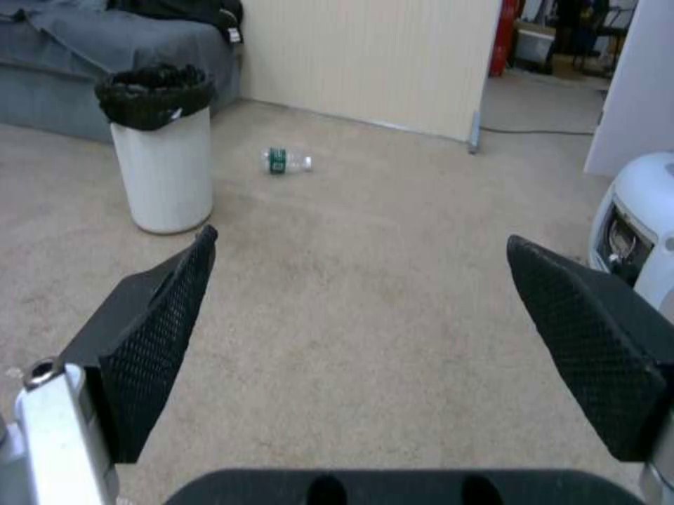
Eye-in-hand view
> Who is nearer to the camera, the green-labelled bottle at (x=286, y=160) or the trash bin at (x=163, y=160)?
trash bin
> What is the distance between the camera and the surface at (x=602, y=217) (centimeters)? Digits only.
79.4
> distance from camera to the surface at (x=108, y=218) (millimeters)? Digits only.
866
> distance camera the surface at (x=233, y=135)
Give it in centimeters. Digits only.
140.7
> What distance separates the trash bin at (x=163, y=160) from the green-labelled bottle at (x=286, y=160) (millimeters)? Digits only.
463
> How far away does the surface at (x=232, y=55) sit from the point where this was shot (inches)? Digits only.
64.5
